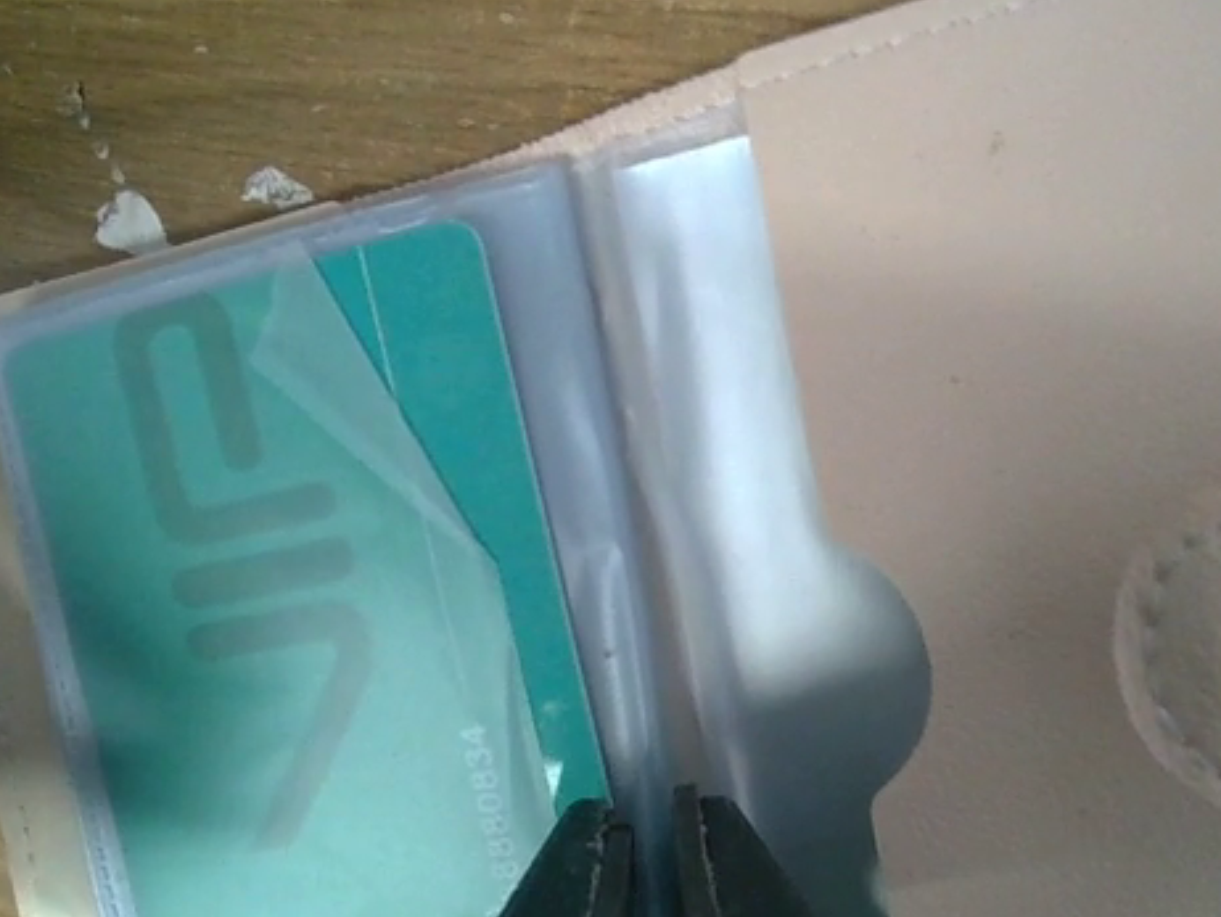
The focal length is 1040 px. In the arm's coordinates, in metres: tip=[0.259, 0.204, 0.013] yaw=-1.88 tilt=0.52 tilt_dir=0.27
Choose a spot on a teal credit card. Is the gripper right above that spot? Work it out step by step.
Teal credit card: at (297, 598)
Going straight down, the gripper lands at: (656, 858)
Gap right in the picture ≈ -0.035 m
Gap up in the picture ≈ 0.024 m
Picture right, in the arm's axes = (cos(yaw), sin(yaw)) = (cos(-1.88), sin(-1.88)) = (-0.304, -0.953)
Picture up, in the arm's axes = (-sin(yaw), cos(yaw)) = (0.953, -0.304)
Move = gap right × picture right + gap up × picture up = -0.035 × (-0.304, -0.953) + 0.024 × (0.953, -0.304) = (0.034, 0.026) m
New position = tip + move = (0.259, 0.204) + (0.034, 0.026) = (0.293, 0.230) m
Length of the move = √(0.034² + 0.026²) = 0.043 m
Lined up (within 0.02 m)? 0.043 ≥ 0.02, so no
